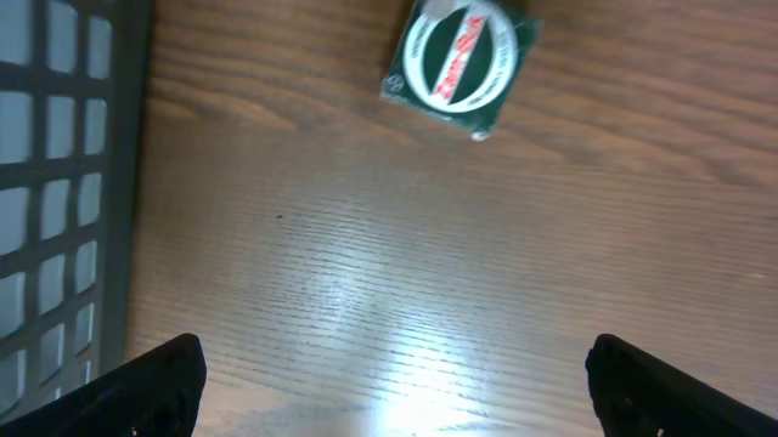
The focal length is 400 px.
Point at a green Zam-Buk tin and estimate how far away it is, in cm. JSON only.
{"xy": [466, 41], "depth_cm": 19.6}
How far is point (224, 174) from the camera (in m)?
0.242
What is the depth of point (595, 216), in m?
0.238
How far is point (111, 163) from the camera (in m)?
0.205
